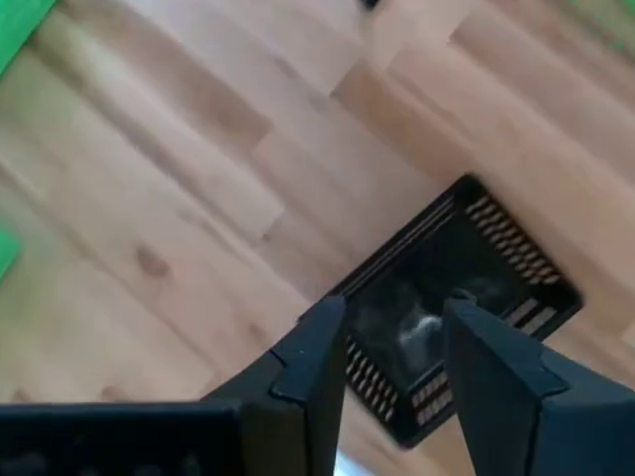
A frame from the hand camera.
What distance is point 253,373 from the camera at? Around 6.7 centimetres
For this image, determine the depth of point 61,337. Around 37.8 centimetres
Is point 330,314 more in the foreground than point 44,130? Yes
What's the distance from my viewpoint to point 85,261? Around 37.6 centimetres
How far into the scene is point 115,282, counting from the camera? Around 37.1 centimetres
Report the depth value at point 95,187. Around 37.6 centimetres
